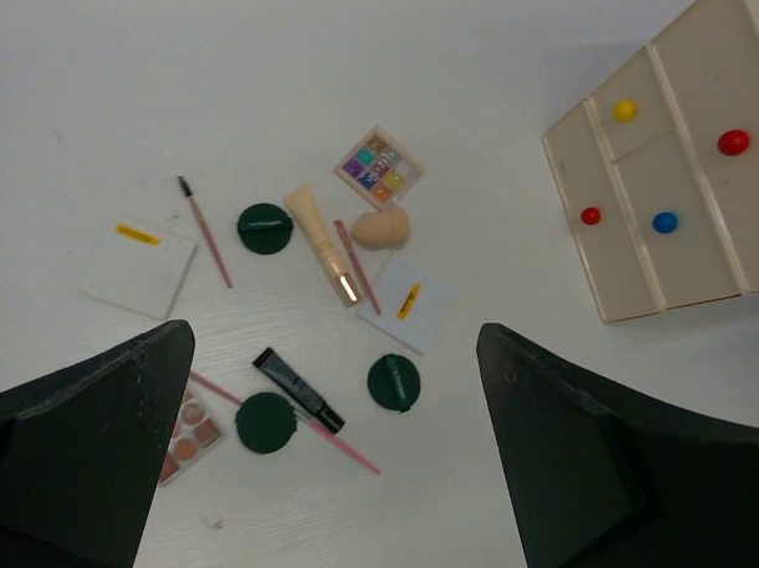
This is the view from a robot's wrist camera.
The left/right gap between the gripper fingers and the blue knob seen at [665, 223] measures 10.9 inches right.
For alignment with the yellow knob seen at [624, 111], the direction of travel is right.
With respect to the gripper tips, the lateral displacement of the orange palette seen at [196, 433] is 5.1 inches left.
The forward offset of the yellow knob seen at [624, 111] from the gripper's fingertips along the gripper's pointing direction is 12.4 inches.
The off-center distance of the small red knob seen at [735, 142] from the gripper centerline is 11.3 inches right.
The approach-axis offset between the TCP and the orange palette seen at [196, 433] is 3.0 inches.
